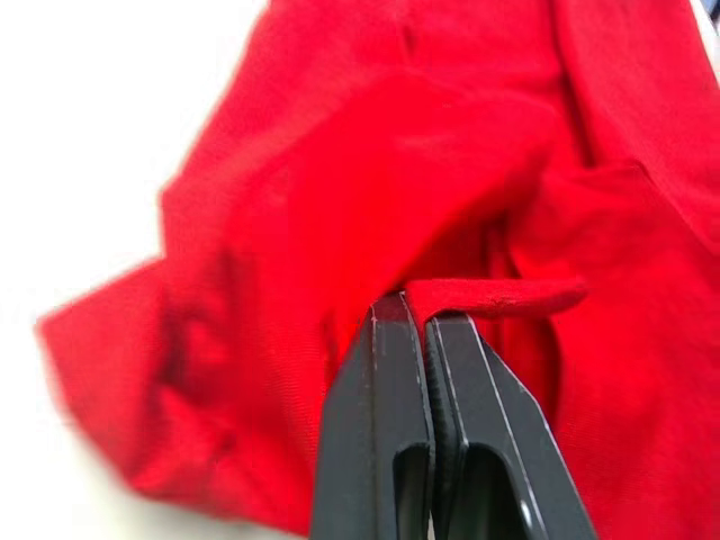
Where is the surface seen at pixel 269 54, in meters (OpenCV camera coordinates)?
(-0.027, -0.064, 0.130)

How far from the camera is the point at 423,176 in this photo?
0.327 ft

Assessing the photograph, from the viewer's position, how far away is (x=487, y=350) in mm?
68

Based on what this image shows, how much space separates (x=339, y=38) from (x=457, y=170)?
68 mm

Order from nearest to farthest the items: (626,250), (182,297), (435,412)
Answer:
(435,412) → (182,297) → (626,250)

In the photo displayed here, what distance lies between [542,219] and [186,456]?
107 millimetres

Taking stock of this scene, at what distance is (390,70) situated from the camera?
134 millimetres

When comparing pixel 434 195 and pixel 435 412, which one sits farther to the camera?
pixel 434 195

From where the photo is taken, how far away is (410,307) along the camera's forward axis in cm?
7.7

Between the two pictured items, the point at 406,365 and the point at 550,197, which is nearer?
the point at 406,365

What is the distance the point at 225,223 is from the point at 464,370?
2.38 inches

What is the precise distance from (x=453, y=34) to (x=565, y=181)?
0.238 ft

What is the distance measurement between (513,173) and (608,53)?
0.385 ft

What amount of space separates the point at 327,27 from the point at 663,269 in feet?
0.41

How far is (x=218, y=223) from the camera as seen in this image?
9.8 cm

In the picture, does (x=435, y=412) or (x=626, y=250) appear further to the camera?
(x=626, y=250)

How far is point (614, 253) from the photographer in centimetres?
12.9

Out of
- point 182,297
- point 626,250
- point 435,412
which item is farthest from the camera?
point 626,250

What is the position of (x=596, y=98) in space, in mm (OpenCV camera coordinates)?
(90, -65, 166)

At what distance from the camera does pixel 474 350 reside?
0.222 ft

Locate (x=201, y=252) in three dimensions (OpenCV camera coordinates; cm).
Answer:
(-3.4, -0.4, 9.6)

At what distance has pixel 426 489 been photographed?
57mm

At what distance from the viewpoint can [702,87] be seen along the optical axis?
187 mm
